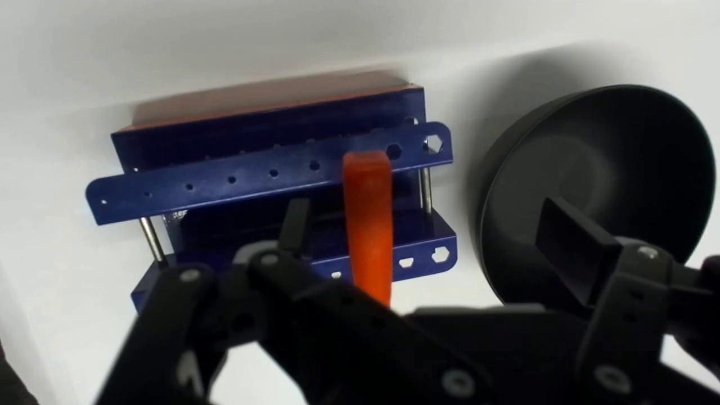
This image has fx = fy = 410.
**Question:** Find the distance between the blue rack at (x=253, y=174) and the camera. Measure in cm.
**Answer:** 23.3 centimeters

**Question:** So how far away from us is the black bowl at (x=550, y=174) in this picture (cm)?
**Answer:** 33.2 centimeters

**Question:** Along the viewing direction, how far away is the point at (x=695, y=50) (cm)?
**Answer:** 31.6 centimeters

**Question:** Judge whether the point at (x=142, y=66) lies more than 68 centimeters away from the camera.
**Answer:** nope

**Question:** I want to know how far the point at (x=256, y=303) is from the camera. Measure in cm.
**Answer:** 10.5 centimeters

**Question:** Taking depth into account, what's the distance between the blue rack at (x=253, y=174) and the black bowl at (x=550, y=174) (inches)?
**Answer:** 9.2 inches

